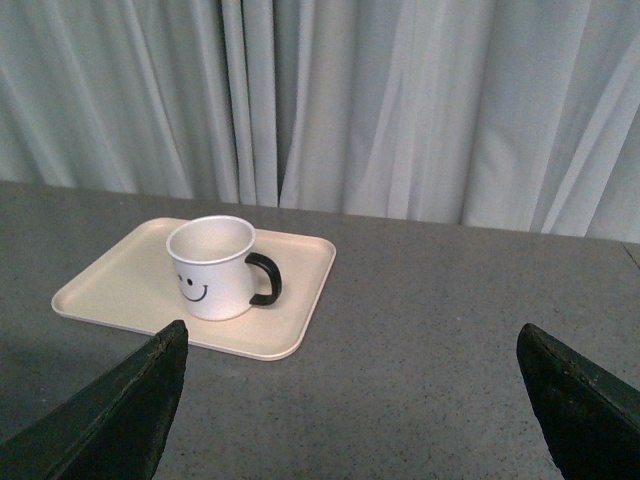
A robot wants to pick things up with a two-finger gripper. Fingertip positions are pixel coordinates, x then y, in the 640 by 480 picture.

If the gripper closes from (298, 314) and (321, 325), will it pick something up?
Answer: No

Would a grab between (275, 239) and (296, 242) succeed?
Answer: No

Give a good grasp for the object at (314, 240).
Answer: [[309, 292], [330, 295]]

